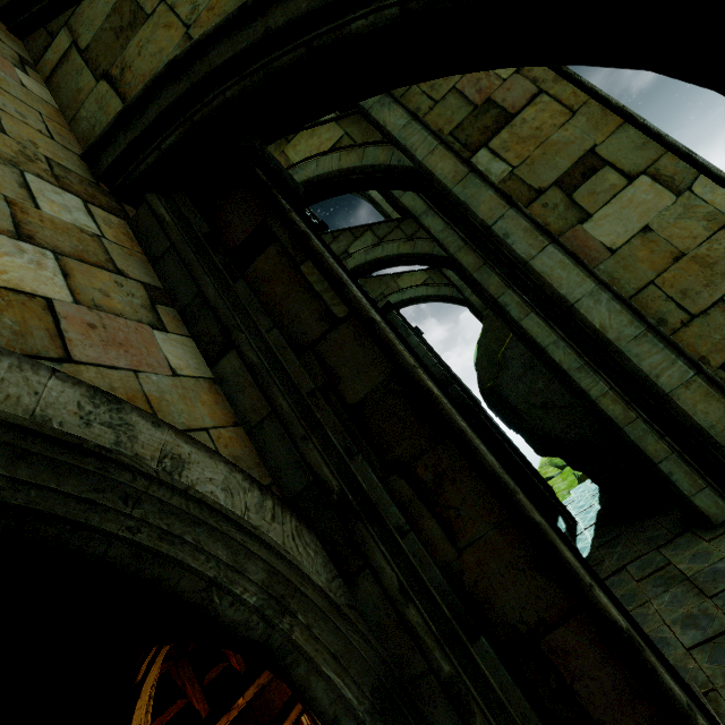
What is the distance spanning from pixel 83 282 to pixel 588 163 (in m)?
6.60

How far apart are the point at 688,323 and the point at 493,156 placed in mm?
3816

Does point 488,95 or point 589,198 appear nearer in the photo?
point 589,198

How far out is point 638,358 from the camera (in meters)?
4.92

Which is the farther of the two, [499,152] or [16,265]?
[499,152]

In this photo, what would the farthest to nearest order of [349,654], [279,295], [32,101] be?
[32,101]
[279,295]
[349,654]

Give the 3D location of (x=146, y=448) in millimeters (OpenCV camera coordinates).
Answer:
(-878, 348, 1476)

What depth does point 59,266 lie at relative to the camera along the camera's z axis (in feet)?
6.23

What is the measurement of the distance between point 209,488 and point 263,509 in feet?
1.01

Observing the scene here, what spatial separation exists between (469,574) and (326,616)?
0.73 meters

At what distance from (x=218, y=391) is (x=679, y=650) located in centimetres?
800

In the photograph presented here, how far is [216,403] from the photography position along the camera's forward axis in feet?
7.07

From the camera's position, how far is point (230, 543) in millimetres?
1556

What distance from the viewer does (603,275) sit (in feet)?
17.3

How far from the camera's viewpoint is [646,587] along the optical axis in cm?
744

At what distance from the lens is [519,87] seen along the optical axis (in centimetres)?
602

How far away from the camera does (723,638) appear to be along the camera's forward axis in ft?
17.6

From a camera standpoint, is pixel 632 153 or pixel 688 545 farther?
pixel 688 545

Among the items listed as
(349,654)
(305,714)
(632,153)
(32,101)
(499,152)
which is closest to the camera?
(349,654)

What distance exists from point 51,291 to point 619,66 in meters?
3.34

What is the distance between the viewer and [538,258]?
5527 millimetres

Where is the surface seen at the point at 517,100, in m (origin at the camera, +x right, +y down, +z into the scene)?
(2.56, -4.34, 6.00)

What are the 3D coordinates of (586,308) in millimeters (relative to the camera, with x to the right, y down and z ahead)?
(3221, -775, 5219)
